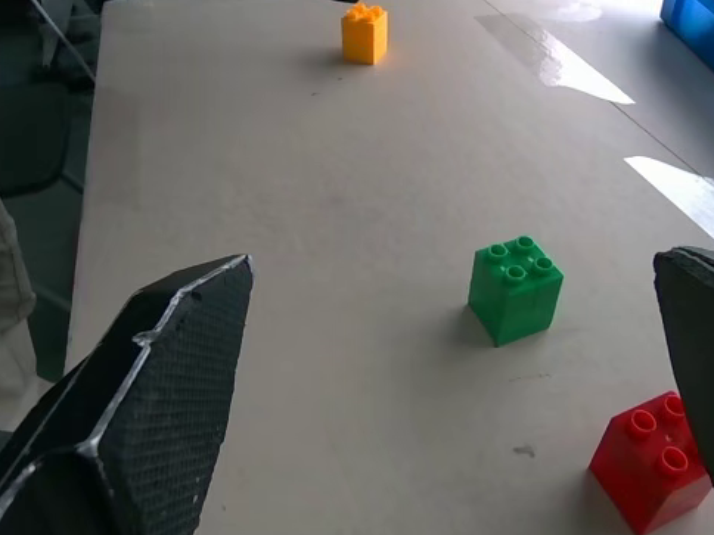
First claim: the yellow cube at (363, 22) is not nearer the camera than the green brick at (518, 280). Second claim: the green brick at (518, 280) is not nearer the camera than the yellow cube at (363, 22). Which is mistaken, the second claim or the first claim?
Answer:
The second claim.
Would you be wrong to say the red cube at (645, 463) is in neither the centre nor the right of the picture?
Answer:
Yes.
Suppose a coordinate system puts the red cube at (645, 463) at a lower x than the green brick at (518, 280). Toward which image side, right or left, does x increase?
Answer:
Left.
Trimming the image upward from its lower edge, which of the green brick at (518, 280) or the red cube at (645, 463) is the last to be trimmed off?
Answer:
The green brick.
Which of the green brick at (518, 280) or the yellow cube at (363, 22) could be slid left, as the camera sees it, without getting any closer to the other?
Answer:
The yellow cube.
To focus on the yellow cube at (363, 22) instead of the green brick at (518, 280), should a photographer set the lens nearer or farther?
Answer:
Farther.
